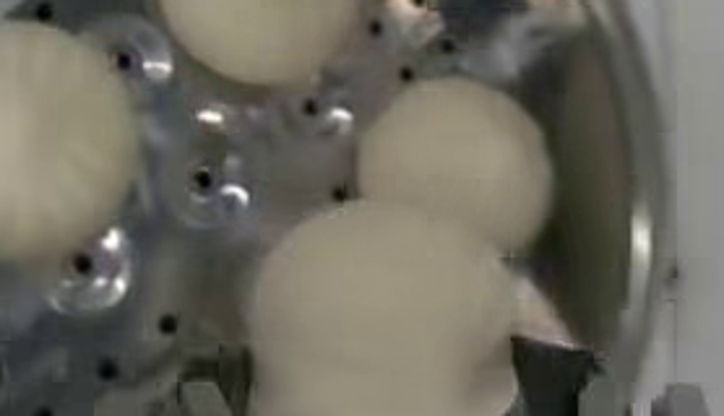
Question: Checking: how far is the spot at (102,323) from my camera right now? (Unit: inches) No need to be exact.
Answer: 11 in

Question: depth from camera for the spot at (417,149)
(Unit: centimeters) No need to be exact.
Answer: 31 cm

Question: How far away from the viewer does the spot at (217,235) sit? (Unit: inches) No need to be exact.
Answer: 12 in

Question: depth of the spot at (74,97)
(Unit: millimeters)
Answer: 255 mm

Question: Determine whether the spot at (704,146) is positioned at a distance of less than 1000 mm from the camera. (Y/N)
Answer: Y

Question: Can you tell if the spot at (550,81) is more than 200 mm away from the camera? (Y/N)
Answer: Y

